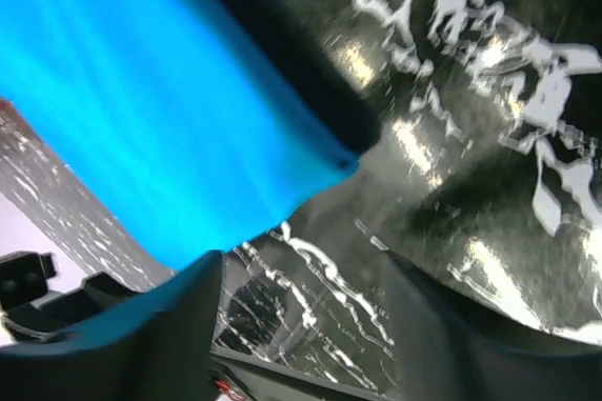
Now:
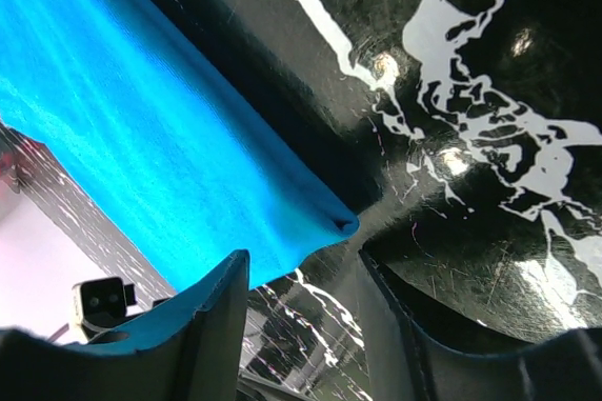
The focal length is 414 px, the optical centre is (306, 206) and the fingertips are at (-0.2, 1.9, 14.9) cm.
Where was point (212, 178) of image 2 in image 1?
[206, 124]
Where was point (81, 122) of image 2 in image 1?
[63, 70]
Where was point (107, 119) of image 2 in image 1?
[95, 64]
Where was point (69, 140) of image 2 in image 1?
[45, 92]
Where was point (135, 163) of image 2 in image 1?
[122, 112]
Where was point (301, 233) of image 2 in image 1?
[297, 179]
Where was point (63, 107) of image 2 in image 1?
[43, 54]
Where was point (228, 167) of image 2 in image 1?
[226, 110]
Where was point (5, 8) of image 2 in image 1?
out of view
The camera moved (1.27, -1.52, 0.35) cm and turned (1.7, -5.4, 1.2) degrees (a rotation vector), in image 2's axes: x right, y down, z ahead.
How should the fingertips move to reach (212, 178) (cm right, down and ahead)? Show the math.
Same point in image 1: (206, 124)
Lens distortion: small
Without the rotation = (206, 124) rotated by (-1.7, 5.4, -1.2) degrees = (245, 140)
Parallax in y = 140 − 178 = -38 px
Pixels from centre = 140 − 206 = -66 px
Depth = (focal length × move down − pixels from centre × move ahead) / parallax = (414 × (-1.52) − (-66) × 0.35) / (-38) = (-629.28 − (-23.1)) / (-38) = -606.18 / (-38) = 16.0 cm
Right of the camera = (x − centre x) × depth / focal length = (212 − 306) × 16.0 / 414 = -3.6 cm
Down from the camera = (y − centre y) × depth / focal length = (178 − 206) × 16.0 / 414 = -1.1 cm
Offset = (right, down, depth) − fingertips = (-3.6, -1.1, 16.0) − (-0.2, 1.9, 14.9) = (-3.4, -3.0, 1.1) cm
Between the fingers? no
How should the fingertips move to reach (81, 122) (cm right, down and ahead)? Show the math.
Same point in image 1: (63, 70)
Lens distortion: small
Without the rotation = (63, 70) rotated by (-1.7, 5.4, -1.2) degrees = (112, 94)
Parallax in x = 112 − 81 = 31 px
Pixels from centre = 112 − 306 = -194 px
Depth = (focal length × move right − pixels from centre × move ahead) / parallax = (414 × 1.27 − (-194) × 0.35) / 31 = (525.78 − (-67.9)) / 31 = 593.68 / 31 = 19.2 cm
Right of the camera ≈ -10.6 cm
Down from the camera ≈ -3.9 cm
Offset = (right, down, depth) − fingertips = (-10.6, -3.9, 19.2) − (-0.2, 1.9, 14.9) = (-10.4, -5.8, 4.3) cm
Between the fingers? no
